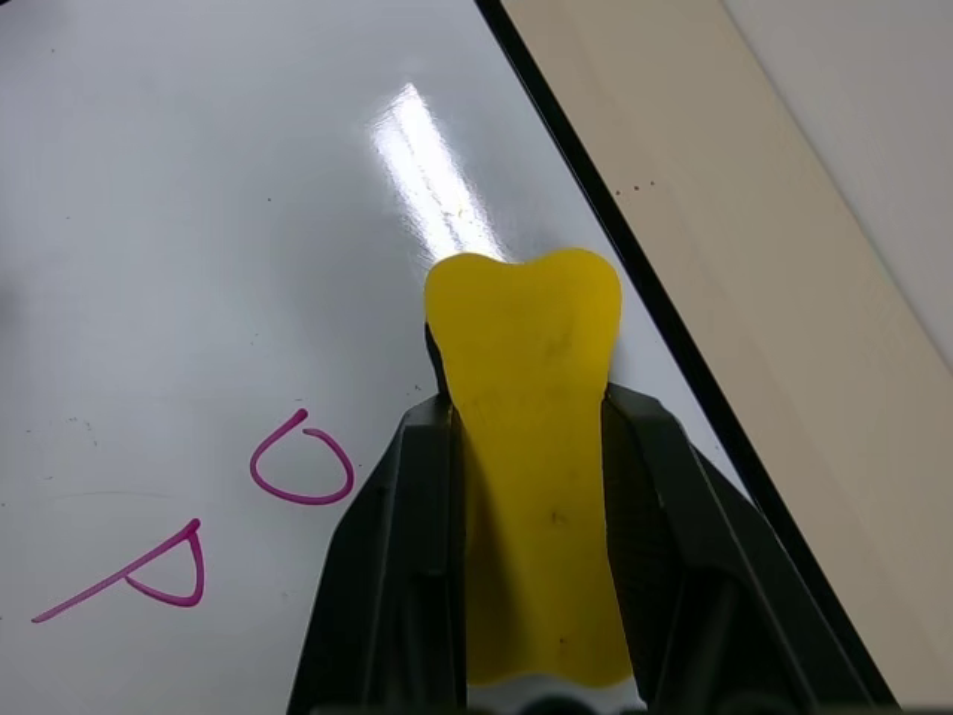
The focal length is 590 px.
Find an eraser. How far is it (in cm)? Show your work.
Location: (527, 449)
Endpoints: (522, 264), (534, 673)
Apparent span = sqrt((534 - 522)^2 + (673 - 264)^2) = 409 px
Physical span ≈ 6.4 cm
Depth = focal length * physical span / apparent span = 590 * 6.4 / 409 = 9.2 cm
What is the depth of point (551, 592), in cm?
9.1
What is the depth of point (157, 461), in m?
0.121
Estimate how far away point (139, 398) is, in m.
0.123
